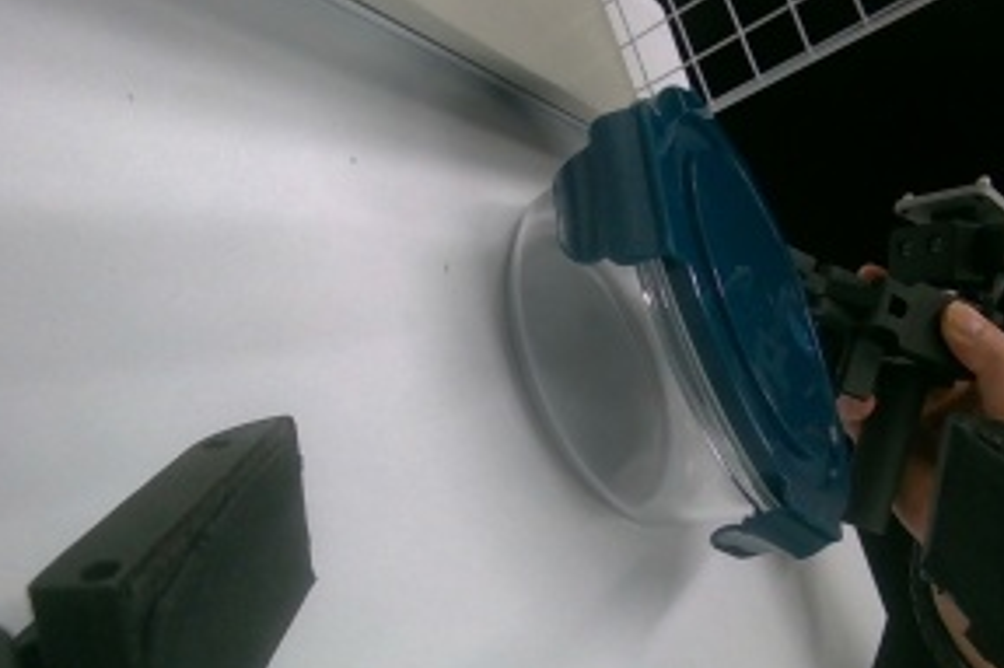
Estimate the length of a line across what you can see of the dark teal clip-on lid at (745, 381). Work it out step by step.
Actual size ≈ 14.1 cm
Opposite edges: (609, 116), (827, 542)
Size in pixels = sqrt((827 - 609)^2 + (542 - 116)^2) = 479 px
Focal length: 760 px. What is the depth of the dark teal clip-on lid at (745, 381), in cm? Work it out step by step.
Distance from the camera = focal length * actual size / size in pixels = 760 * 14.1 / 479 = 22.4 cm
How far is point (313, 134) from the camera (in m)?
0.188
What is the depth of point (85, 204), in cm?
13.0
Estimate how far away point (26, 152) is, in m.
0.124
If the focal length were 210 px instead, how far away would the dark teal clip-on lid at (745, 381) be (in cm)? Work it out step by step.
Distance from the camera = focal length * actual size / size in pixels = 210 * 14.1 / 479 = 6.2 cm
